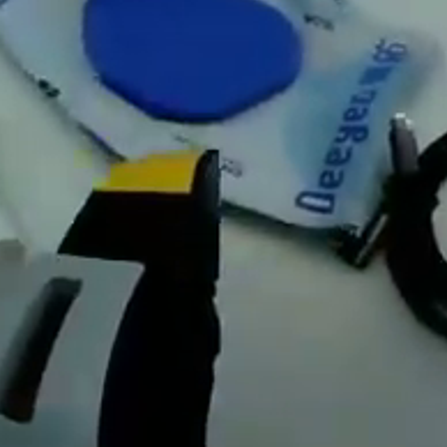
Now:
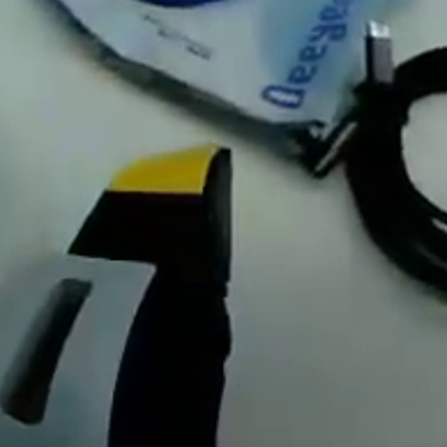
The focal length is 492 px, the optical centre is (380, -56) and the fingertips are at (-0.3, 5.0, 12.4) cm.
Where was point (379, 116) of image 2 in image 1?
[408, 203]
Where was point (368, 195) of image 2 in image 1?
[405, 277]
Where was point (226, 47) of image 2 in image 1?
[257, 160]
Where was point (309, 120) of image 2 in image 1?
[343, 224]
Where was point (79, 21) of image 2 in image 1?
[115, 151]
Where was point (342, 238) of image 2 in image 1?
[382, 321]
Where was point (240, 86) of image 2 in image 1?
[274, 197]
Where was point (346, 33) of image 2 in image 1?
[369, 133]
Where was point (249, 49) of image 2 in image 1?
[279, 159]
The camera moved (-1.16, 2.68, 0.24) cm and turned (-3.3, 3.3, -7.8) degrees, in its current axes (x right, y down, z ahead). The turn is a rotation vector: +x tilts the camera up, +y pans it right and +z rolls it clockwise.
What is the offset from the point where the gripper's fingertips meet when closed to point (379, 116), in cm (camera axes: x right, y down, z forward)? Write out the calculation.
Same point in image 1: (408, 203)
Lens distortion: too large to triangulate
Estimated depth ≈ 16.6 cm
Right of the camera ≈ 0.0 cm
Down from the camera ≈ 6.1 cm
Offset = (right, down, depth) − fingertips = (0.0, 6.1, 16.6) − (-0.3, 5.0, 12.4) = (0.3, 1.1, 4.2) cm
Would closing now pinch that exact spot? no
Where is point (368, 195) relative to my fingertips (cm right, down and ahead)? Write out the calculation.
Same point in image 1: (405, 277)
Lens distortion: too large to triangulate
Estimated depth ≈ 15.3 cm
Right of the camera ≈ -0.4 cm
Down from the camera ≈ 8.6 cm
Offset = (right, down, depth) − fingertips = (-0.4, 8.6, 15.3) − (-0.3, 5.0, 12.4) = (-0.1, 3.6, 2.9) cm
Would closing now pinch that exact spot? no
